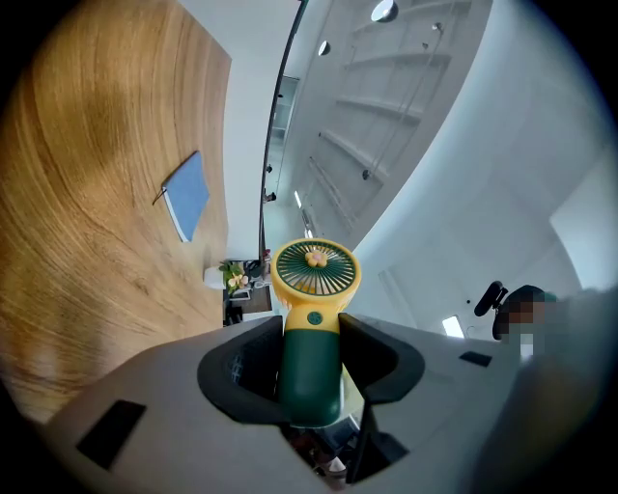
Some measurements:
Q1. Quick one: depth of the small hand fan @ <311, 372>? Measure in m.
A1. About 0.06 meters

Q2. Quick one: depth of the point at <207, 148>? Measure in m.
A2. About 0.38 meters

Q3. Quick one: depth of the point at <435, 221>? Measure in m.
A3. About 1.98 meters

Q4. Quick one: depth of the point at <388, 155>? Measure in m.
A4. About 2.58 meters

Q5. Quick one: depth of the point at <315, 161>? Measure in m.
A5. About 5.42 meters

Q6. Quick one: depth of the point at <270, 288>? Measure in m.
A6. About 5.00 meters

